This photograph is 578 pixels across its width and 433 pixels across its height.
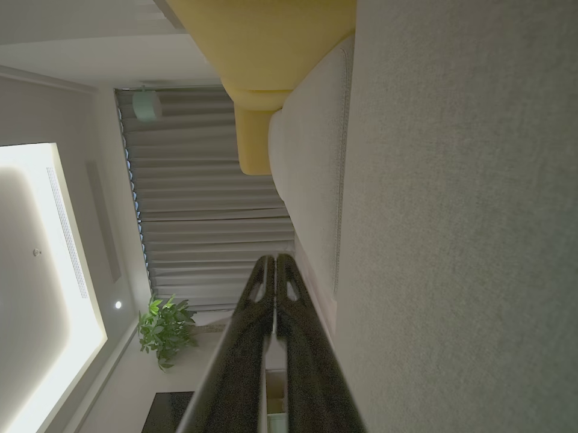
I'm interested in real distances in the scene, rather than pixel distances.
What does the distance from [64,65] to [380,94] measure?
2696 millimetres

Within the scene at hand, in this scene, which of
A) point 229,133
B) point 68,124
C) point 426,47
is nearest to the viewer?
point 426,47

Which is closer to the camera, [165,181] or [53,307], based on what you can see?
[53,307]

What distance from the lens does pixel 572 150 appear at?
0.112 meters

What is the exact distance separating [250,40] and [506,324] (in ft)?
2.335

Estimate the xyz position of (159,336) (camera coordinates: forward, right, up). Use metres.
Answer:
(3.147, -1.443, -1.342)

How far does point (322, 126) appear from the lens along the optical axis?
0.622 metres

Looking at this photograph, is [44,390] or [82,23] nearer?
[82,23]

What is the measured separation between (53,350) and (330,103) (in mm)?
3440

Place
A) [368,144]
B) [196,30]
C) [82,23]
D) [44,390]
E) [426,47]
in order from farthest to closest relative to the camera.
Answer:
[44,390], [82,23], [196,30], [368,144], [426,47]

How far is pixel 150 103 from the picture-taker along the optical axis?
293.6 cm

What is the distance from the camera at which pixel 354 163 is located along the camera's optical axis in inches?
13.66

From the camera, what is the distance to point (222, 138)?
11.922 feet

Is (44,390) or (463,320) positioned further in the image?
(44,390)

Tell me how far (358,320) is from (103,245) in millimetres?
3844

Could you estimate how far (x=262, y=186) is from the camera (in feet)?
12.530

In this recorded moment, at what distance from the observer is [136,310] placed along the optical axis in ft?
13.351

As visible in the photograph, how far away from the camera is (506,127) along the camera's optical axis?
140 millimetres

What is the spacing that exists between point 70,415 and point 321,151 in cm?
347.2

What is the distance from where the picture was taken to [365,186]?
30.3 cm

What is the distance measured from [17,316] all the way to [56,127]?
1.731 metres

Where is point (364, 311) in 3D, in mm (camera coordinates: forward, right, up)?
(304, 78, -98)

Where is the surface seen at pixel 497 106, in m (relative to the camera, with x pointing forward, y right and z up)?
(0.145, 0.096, 0.051)
